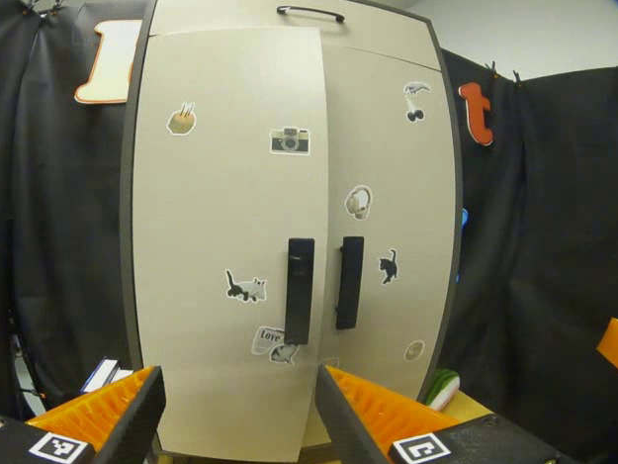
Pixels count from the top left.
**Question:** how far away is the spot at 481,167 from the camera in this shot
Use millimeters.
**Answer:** Estimated at 941 millimeters.

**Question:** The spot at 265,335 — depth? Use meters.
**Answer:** Around 0.363 meters.

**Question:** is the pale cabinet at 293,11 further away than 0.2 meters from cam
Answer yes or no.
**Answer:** yes

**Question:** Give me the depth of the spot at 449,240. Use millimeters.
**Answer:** I'd say 479 millimeters.

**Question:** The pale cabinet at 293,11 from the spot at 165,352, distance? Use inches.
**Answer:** Estimated: 24.6 inches.

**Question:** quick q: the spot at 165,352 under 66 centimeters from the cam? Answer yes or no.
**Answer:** yes

